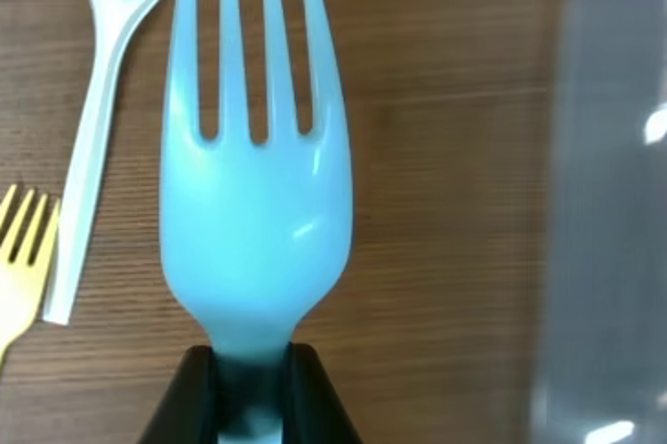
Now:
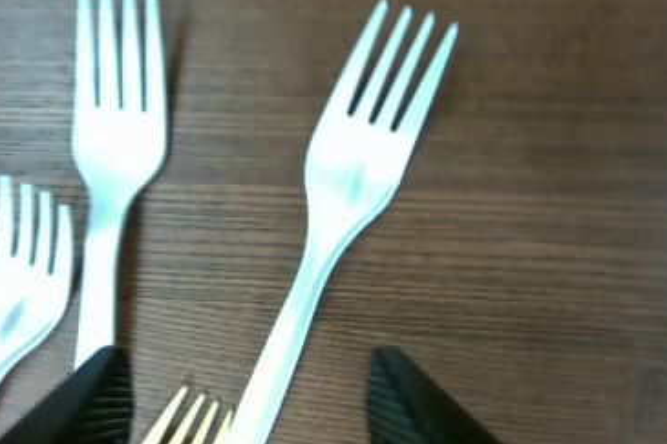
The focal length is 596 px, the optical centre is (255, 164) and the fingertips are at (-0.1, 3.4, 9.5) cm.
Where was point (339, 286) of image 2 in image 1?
[131, 77]
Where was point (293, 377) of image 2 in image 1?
[106, 161]
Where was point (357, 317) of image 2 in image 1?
[151, 102]
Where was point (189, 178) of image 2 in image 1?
out of view
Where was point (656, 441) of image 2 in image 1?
[387, 162]
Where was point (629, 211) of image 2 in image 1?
out of view
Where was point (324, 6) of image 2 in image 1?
out of view
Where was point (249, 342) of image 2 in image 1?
[65, 138]
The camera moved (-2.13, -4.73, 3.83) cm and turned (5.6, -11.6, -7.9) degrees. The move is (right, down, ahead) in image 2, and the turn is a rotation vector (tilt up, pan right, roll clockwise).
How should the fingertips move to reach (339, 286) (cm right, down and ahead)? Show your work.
In image 1: (131, 77)
Lens distortion: small
Corrected for the turn = (131, 77) rotated by (-5.6, 11.6, 7.9) degrees = (262, 129)
Parallax in y = 129 - 286 = -157 px
Pixels from centre = 129 - 164 = -35 px
Depth = (focal length × move down - pixels from centre × move ahead) / parallax = (596 × (-4.73) - (-35) × 3.83) / (-157) = (-2819.08 - (-134.05)) / (-157) = -2685.03 / (-157) = 17.1 cm
Right of the camera = (x - centre x) × depth / focal length = (339 - 255) × 17.1 / 596 = 2.4 cm
Down from the camera = (y - centre y) × depth / focal length = (286 - 164) × 17.1 / 596 = 3.5 cm
From the fingertips = (right, down, depth) - fingertips = (2.4, 3.5, 17.1) - (-0.1, 3.4, 9.5) = (2.5, 0.1, 7.6) cm
If I closed now, would that point be between the fingertips? no
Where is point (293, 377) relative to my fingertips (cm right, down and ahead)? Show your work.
In image 1: (106, 161)
Lens distortion: small
Corrected for the turn = (106, 161) rotated by (-5.6, 11.6, 7.9) degrees = (227, 207)
Parallax in y = 207 - 377 = -170 px
Pixels from centre = 207 - 164 = 43 px
Depth = (focal length × move down - pixels from centre × move ahead) / parallax = (596 × (-4.73) - 43 × 3.83) / (-170) = (-2819.08 - 164.69) / (-170) = -2983.77 / (-170) = 17.6 cm
Right of the camera = (x - centre x) × depth / focal length = (293 - 255) × 17.6 / 596 = 1.1 cm
Down from the camera = (y - centre y) × depth / focal length = (377 - 164) × 17.6 / 596 = 6.3 cm
From the fingertips = (right, down, depth) - fingertips = (1.1, 6.3, 17.6) - (-0.1, 3.4, 9.5) = (1.2, 2.9, 8.1) cm
If I closed now, would that point be between the fingertips? no
